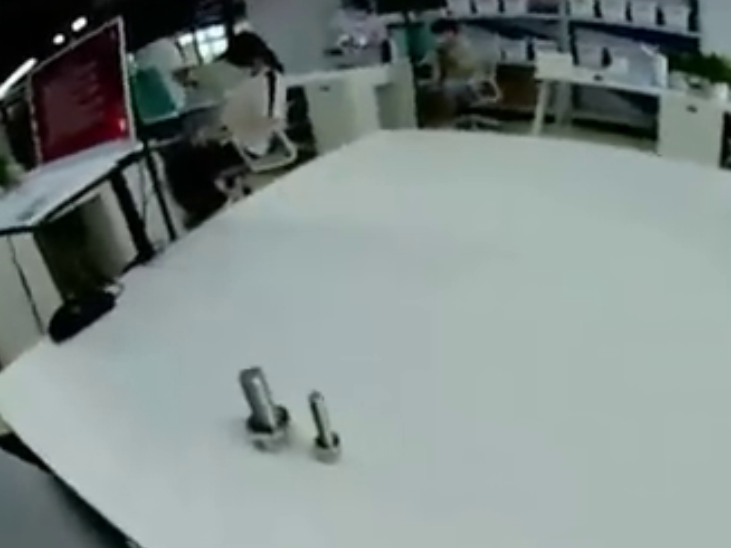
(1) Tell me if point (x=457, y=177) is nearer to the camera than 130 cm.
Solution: Yes.
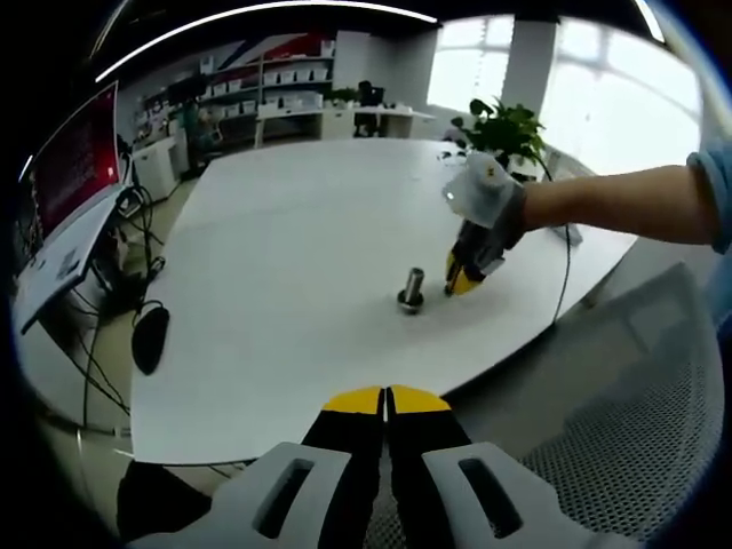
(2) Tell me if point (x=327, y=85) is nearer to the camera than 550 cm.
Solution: Yes.
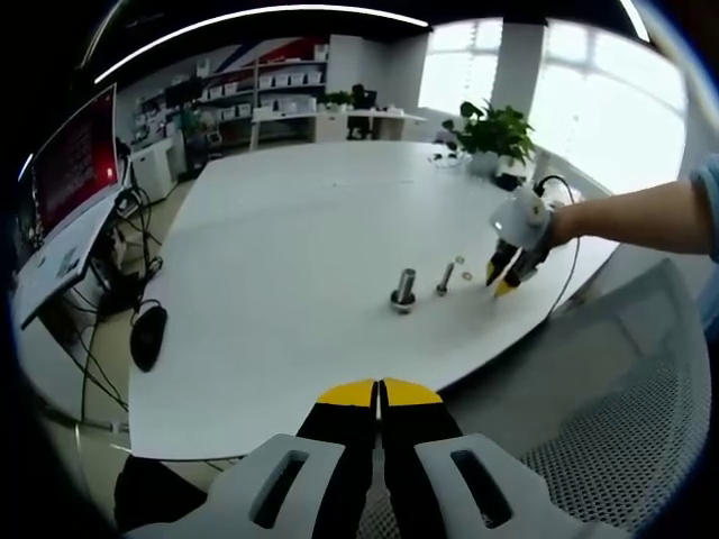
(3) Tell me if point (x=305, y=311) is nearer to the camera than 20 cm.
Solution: No.
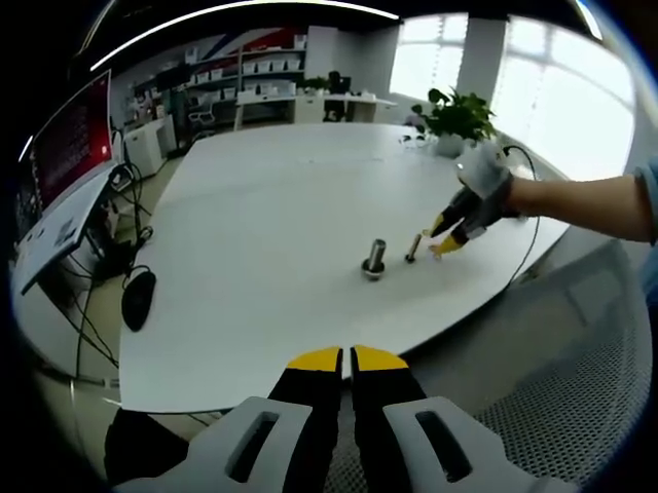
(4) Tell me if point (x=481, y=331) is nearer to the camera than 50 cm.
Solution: Yes.
